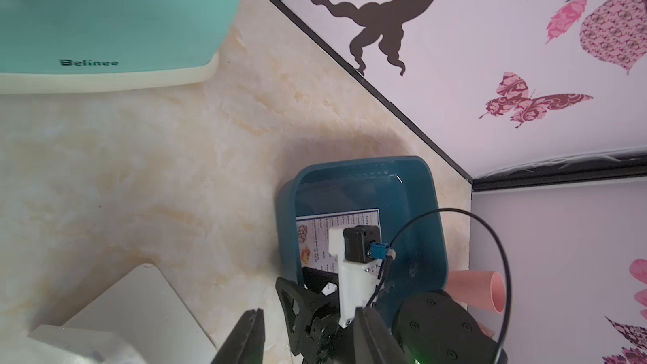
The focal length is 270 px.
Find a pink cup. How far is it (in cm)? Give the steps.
Position in the image: (477, 288)
Edges: (473, 305), (481, 271)
Span in pixels = sqrt((481 - 473)**2 + (305 - 271)**2) = 35 px
True span ~ 7.5 cm
Depth = focal length * true span / span in pixels = 270 * 7.5 / 35 = 57.9 cm
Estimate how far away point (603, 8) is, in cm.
39.7
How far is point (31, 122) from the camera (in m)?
0.260
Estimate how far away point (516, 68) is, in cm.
51.9
